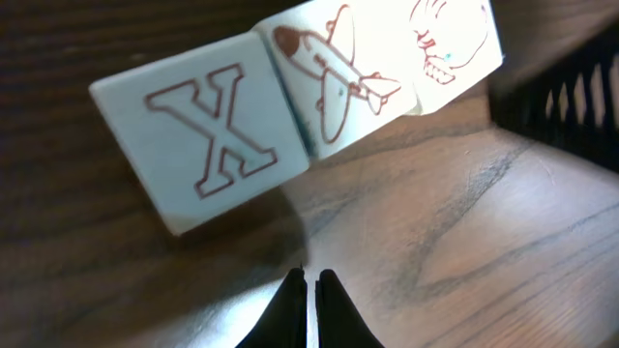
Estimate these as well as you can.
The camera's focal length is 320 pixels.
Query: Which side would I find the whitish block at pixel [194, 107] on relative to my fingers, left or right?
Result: Left
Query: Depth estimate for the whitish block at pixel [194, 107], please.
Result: Approximately 5 cm
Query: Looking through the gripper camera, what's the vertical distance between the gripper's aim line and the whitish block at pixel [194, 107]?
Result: Up: 6 cm
